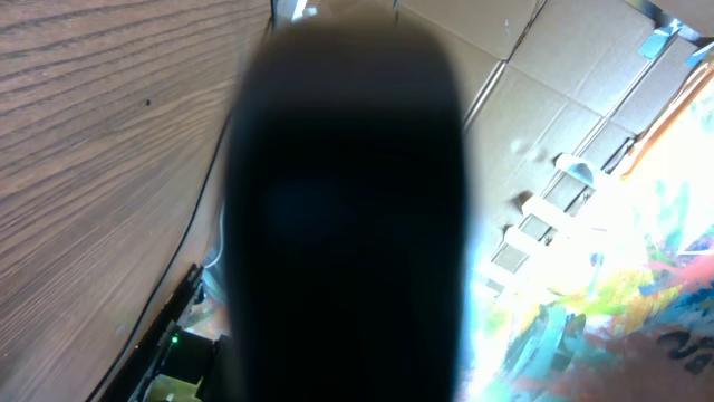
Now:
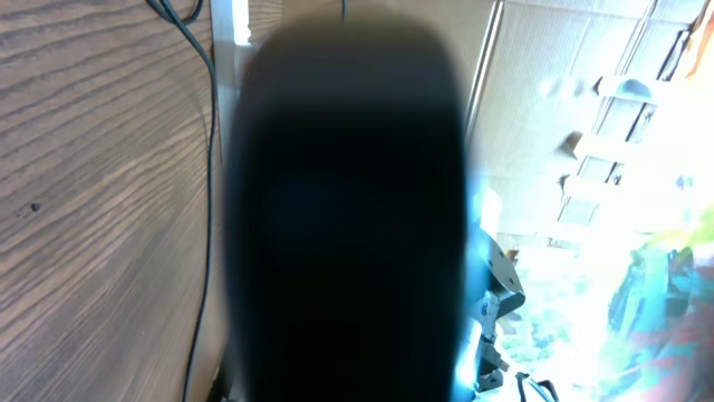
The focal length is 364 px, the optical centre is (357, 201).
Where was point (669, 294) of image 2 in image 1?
[558, 350]
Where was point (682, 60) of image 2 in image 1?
[622, 161]
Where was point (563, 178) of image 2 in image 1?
[507, 226]
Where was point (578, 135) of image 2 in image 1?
[529, 194]
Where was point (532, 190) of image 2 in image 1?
[479, 228]
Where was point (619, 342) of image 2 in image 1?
[508, 381]
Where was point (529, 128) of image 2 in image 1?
[493, 175]
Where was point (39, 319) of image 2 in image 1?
[117, 187]
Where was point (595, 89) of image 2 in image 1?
[553, 161]
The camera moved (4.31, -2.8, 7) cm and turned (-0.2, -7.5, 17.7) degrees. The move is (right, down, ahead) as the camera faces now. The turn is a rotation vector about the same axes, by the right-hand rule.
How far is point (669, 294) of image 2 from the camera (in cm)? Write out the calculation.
Match in image 1: (558, 350)
Lens distortion: small
Corrected for the turn = (558, 350) rotated by (0.2, 7.5, -17.7) degrees = (665, 280)
Disparity in y = 280 - 294 = -14 px
Pixels from centre = 280 - 201 = 79 px
Depth = (focal length * move down - pixels from centre * move ahead) / disparity = (364 * (-2.8) - 79 * 7) / (-14) = (-1019.2 - 553) / (-14) = -1572.2 / (-14) = 112.3 cm
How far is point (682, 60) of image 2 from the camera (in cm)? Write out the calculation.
Match in image 1: (622, 161)
Lens distortion: small
Corrected for the turn = (622, 161) rotated by (0.2, 7.5, -17.7) degrees = (673, 60)
Disparity in x = 673 - 682 = -9 px, too small to triangulate
Depth by eye: about 79.3 cm
